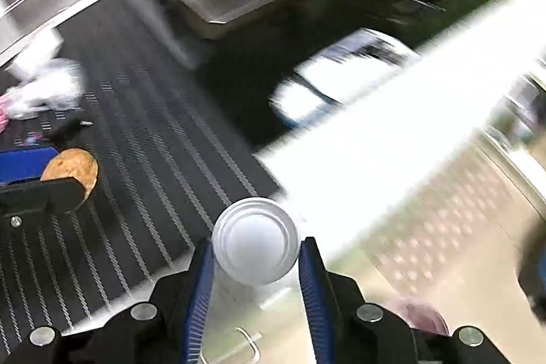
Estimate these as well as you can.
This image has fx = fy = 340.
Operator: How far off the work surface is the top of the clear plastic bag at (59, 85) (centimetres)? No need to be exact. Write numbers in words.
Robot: Three centimetres
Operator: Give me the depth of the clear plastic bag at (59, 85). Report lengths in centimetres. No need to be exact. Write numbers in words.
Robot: Thirty-two centimetres
